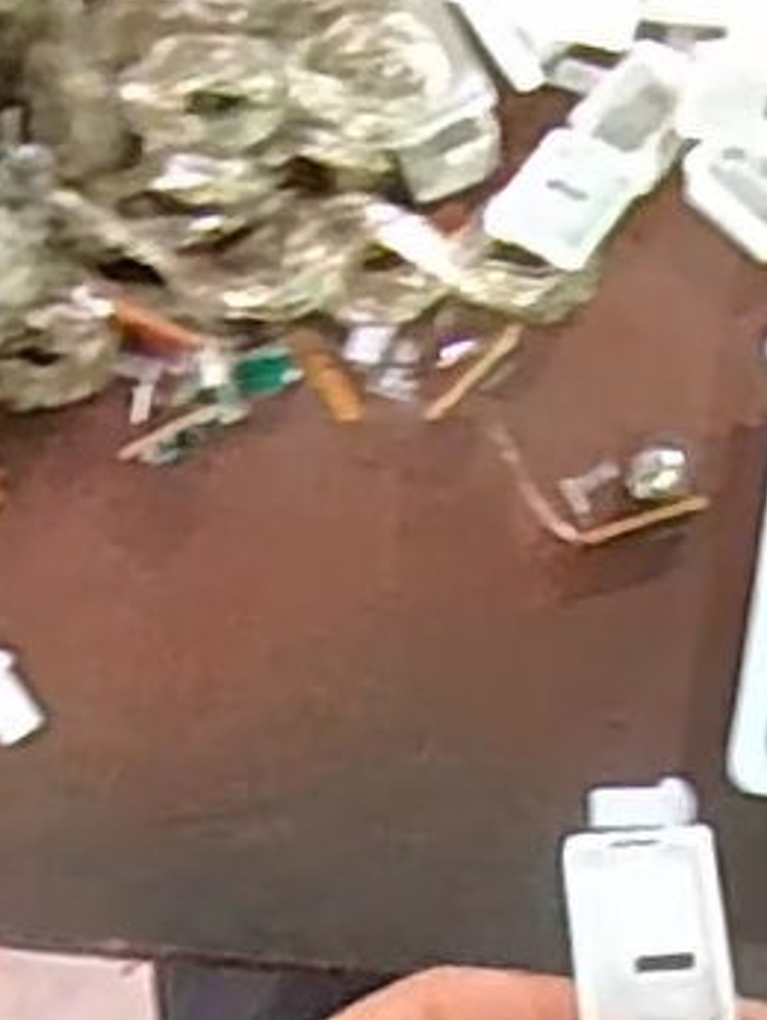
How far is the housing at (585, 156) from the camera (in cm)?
34.6
